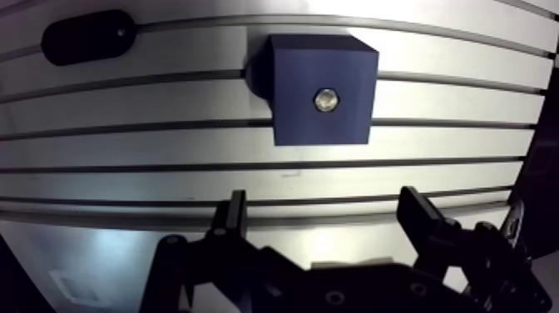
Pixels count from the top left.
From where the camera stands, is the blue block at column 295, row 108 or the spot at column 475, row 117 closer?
The closer one is the blue block at column 295, row 108.
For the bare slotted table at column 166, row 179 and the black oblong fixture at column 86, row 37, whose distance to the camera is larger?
The bare slotted table.
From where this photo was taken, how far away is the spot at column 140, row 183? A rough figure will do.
I'd say 34 cm.
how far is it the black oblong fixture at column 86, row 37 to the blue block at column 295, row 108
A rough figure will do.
20 cm
